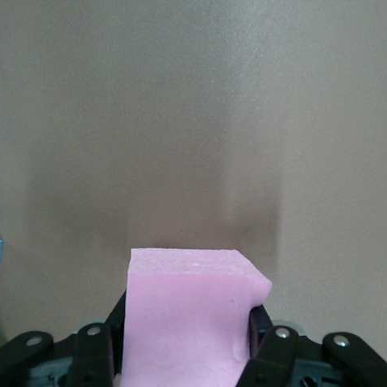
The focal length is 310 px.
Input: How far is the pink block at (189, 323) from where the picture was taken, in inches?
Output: Depth: 4.8 inches.
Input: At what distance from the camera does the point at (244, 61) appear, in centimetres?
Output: The point at (244, 61) sits about 18.1 centimetres away.
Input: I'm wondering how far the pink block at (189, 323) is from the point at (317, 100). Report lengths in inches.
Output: It's about 5.6 inches.
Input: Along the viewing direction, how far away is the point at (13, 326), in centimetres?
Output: Depth: 18.4 centimetres.
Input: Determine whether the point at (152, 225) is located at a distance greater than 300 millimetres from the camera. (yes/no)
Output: no
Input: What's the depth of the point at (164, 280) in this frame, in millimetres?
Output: About 122 millimetres from the camera.
